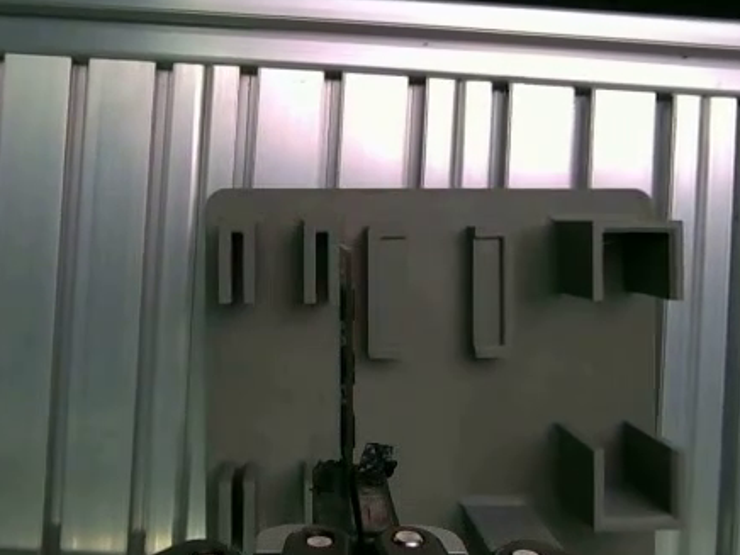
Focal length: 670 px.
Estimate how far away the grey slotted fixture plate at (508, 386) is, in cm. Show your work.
Real span ≈ 20.8 cm
Edges: (207, 383), (655, 383)
Apparent span = 655 − 207 = 448 px
Distance = focal length × real span / apparent span = 670 × 20.8 / 448 = 31.1 cm
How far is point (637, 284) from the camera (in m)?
0.30
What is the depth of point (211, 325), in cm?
30.6
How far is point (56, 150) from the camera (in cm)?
31.1
